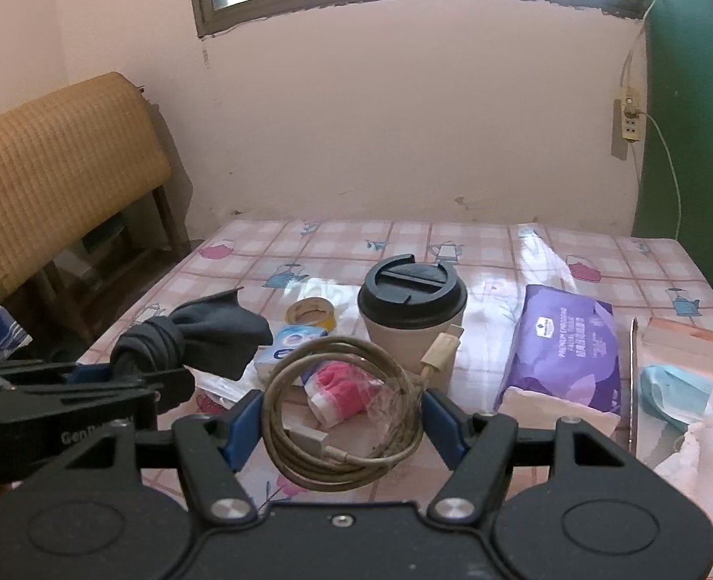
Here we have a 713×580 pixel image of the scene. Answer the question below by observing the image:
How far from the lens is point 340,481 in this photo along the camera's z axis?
0.121 metres

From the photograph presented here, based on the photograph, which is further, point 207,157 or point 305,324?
point 207,157

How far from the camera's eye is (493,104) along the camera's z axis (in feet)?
3.303

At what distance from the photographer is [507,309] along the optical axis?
1.464 ft

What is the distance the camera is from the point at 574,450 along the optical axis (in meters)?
0.075

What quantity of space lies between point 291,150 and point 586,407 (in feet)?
3.946

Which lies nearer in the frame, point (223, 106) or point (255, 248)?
point (255, 248)

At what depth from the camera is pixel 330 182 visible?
126.7 cm

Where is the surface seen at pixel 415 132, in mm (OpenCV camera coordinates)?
(185, -489, 1113)

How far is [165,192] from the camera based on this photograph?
55.58 inches

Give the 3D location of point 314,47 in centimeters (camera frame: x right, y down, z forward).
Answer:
(-12.3, -75.5, 101.8)

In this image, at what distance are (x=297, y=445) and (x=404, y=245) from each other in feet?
1.620

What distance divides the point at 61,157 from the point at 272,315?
2.891 feet

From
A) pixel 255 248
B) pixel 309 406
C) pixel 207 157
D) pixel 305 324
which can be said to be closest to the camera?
pixel 309 406

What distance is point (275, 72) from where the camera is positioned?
108.4 cm

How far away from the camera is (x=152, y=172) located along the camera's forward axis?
43.53 inches

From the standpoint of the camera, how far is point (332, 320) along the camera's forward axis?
1.499 ft

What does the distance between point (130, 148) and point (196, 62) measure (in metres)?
0.391

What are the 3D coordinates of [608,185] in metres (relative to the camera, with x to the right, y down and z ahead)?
(0.833, -0.353, 1.037)

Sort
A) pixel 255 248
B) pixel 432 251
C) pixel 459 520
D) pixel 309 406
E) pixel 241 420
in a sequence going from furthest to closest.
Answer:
pixel 255 248
pixel 432 251
pixel 309 406
pixel 241 420
pixel 459 520

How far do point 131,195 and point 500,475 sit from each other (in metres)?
1.277

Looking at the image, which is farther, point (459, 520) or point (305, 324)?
point (305, 324)

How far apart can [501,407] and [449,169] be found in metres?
1.018
